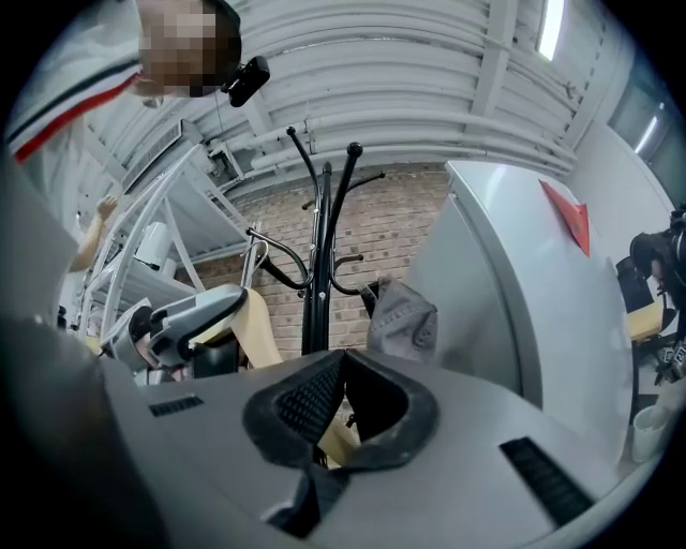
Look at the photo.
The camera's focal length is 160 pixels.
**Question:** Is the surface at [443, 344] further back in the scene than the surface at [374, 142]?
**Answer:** No.

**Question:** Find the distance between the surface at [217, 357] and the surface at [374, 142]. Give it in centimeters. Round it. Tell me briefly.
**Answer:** Taking depth into account, the surface at [217, 357] and the surface at [374, 142] are 142 cm apart.

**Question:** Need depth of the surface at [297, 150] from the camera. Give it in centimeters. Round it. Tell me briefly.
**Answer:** The z-distance from the camera to the surface at [297, 150] is 101 cm.

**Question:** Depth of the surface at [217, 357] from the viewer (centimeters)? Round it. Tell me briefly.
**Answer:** The surface at [217, 357] appears at a camera distance of 14 cm.

